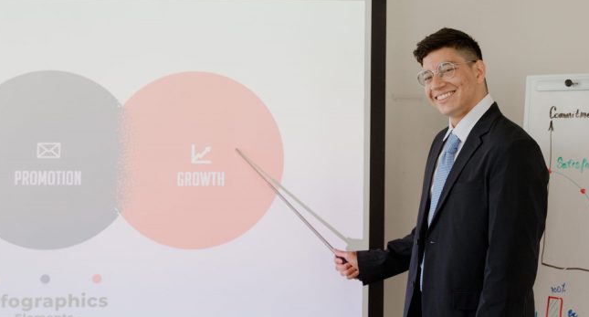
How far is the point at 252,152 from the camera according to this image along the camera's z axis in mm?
1946

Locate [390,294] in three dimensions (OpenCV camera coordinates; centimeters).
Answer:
(40, 57, 225)

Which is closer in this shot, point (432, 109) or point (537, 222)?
point (537, 222)

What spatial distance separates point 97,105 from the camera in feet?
6.29

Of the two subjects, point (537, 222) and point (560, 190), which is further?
point (560, 190)

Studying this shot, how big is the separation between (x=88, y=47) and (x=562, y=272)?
1.88 m

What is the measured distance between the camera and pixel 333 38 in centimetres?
195

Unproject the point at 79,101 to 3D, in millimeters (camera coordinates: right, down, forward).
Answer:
(-778, -205, 1913)

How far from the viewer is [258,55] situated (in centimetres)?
195

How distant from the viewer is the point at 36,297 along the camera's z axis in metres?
1.89

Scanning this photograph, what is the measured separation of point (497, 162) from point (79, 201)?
1.41 metres

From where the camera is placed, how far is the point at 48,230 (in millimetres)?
1901

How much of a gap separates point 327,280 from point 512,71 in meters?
1.15

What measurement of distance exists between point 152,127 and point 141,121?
0.05 meters

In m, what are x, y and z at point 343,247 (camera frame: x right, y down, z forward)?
(0.18, 0.32, 1.96)

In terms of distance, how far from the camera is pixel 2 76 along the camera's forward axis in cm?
190

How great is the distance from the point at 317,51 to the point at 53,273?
4.08 ft

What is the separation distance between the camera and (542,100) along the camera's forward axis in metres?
1.96

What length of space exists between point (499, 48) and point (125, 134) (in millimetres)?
1539

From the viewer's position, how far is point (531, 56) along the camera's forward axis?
2206 millimetres

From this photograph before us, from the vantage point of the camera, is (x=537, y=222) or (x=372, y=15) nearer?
(x=537, y=222)
